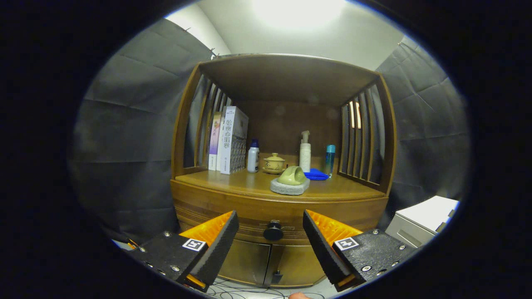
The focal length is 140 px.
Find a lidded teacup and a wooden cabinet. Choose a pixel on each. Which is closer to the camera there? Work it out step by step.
Lidded teacup: at (274, 162), depth ≈ 47.5 cm
Wooden cabinet: at (276, 207), depth ≈ 23.9 cm
Compare the depths: 23.9 < 47.5
Closer: wooden cabinet
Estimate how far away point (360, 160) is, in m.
0.38
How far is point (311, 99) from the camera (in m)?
0.52
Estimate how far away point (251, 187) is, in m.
0.29
